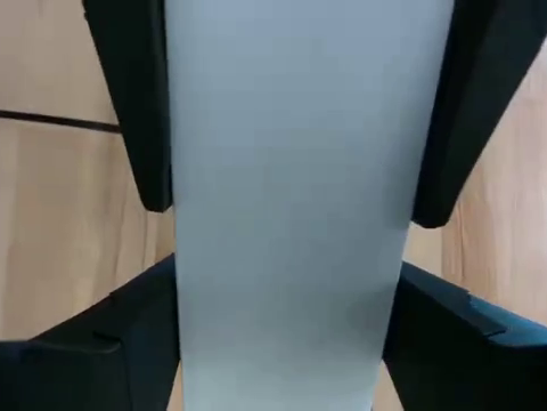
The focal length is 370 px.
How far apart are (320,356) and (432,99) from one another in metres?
0.06

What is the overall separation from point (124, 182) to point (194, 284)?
0.518ft

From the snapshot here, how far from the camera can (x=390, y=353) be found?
0.293ft

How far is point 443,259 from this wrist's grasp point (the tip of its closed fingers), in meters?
0.16

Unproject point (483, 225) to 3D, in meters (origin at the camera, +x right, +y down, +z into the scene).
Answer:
(0.131, 0.012, 0.236)

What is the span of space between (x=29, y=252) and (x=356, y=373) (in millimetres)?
201

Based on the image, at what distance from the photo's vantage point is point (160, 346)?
73mm

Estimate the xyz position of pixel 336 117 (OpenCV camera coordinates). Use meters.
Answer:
(0.011, -0.015, 0.065)

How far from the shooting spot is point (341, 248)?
0.08m

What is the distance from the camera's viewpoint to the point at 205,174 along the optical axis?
69 mm

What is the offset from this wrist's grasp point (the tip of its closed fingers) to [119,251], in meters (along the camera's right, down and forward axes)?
(-0.096, 0.009, 0.104)

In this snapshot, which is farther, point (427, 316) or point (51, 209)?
point (51, 209)

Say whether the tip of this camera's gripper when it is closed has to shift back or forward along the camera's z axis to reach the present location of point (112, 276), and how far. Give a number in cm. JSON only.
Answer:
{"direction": "forward", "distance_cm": 10.3}

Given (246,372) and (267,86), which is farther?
(246,372)

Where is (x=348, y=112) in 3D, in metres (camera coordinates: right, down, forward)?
(0.013, -0.016, 0.065)

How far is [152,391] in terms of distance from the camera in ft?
0.23

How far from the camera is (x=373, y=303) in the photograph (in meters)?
0.08

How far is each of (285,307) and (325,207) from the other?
2.6 centimetres

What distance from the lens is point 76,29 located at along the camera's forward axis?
0.22 metres

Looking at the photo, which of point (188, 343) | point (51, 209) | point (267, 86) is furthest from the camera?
point (51, 209)

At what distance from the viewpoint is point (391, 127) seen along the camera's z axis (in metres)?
0.07

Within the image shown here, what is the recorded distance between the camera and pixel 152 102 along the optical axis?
0.199ft

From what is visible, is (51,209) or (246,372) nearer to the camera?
(246,372)

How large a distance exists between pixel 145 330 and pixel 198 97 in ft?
0.14

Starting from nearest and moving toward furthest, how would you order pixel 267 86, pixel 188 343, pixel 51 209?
pixel 267 86, pixel 188 343, pixel 51 209

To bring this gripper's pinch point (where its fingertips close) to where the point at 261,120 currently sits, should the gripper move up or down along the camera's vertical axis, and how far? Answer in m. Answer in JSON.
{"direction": "up", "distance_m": 0.033}
